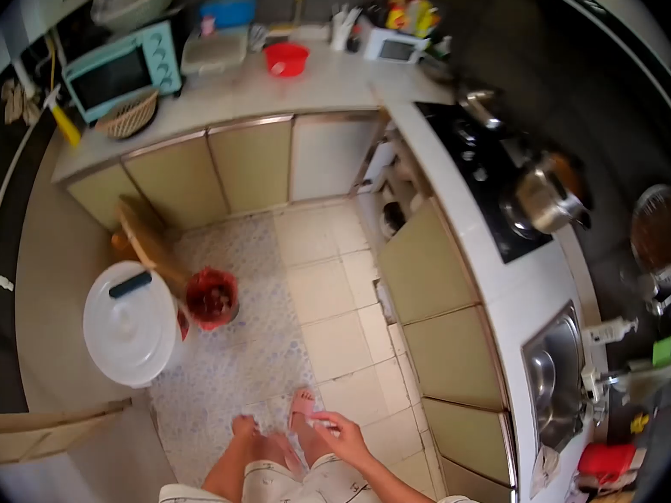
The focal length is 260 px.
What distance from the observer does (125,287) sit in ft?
2.383

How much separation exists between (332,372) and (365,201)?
966mm

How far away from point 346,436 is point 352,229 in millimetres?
1227

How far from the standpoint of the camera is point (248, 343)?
1165mm

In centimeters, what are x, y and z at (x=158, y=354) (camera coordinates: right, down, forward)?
(-58.4, 34.3, 68.3)

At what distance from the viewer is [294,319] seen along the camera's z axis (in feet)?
4.116

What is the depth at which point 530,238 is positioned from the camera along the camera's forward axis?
0.773 meters

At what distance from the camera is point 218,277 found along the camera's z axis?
1013mm

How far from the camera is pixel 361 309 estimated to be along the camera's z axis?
135.2 cm

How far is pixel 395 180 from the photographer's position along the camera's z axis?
1.250 meters

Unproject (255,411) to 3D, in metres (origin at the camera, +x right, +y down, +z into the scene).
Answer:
(-0.382, 0.773, 1.060)

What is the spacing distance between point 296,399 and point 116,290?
925 mm

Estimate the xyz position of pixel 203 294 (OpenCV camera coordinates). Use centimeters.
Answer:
(-59.1, 19.4, 106.6)

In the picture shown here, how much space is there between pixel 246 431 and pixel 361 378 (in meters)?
0.859

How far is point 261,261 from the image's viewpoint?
1349 millimetres

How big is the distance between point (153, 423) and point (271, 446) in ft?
2.778

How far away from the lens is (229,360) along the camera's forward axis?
1117 mm

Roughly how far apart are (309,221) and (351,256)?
30.1 centimetres
